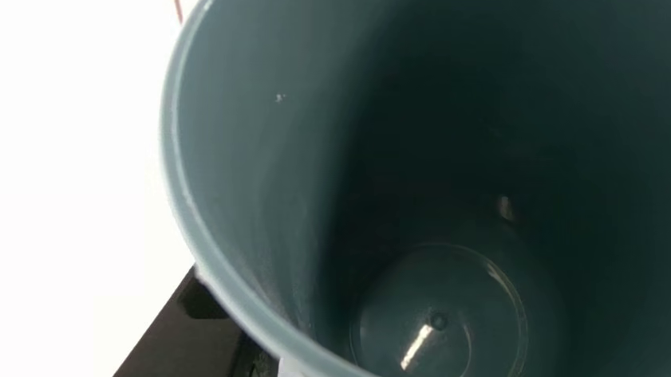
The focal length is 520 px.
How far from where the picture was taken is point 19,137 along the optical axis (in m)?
0.357

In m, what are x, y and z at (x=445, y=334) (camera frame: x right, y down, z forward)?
(0.033, 0.044, 0.153)

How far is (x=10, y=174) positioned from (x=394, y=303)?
28.3 cm

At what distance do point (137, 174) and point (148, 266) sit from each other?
0.231 feet

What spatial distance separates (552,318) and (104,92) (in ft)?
1.144

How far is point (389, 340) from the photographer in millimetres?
155

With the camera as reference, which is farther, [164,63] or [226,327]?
[164,63]

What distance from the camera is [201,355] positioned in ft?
0.281

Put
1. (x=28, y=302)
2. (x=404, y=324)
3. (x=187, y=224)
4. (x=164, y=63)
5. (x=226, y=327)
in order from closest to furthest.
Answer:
(x=187, y=224) → (x=226, y=327) → (x=404, y=324) → (x=28, y=302) → (x=164, y=63)

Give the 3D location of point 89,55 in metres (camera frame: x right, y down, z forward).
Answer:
(-0.164, -0.090, 0.365)

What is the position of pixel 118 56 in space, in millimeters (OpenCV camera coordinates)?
(-152, -94, 382)

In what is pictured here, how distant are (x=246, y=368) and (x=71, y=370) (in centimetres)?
21.0

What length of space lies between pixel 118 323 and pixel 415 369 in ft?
0.596

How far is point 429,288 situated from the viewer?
16.0cm

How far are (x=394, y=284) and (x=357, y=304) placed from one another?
0.53 inches

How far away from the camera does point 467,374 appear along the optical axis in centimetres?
14.6

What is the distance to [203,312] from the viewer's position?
9.6 cm

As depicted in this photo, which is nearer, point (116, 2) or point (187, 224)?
point (187, 224)

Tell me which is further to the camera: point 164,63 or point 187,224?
point 164,63

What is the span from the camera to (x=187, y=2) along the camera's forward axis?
398mm

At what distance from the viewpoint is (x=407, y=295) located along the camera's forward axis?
6.31 inches

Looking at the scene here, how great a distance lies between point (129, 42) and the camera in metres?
0.381

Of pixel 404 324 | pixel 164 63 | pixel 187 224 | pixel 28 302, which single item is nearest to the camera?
pixel 187 224
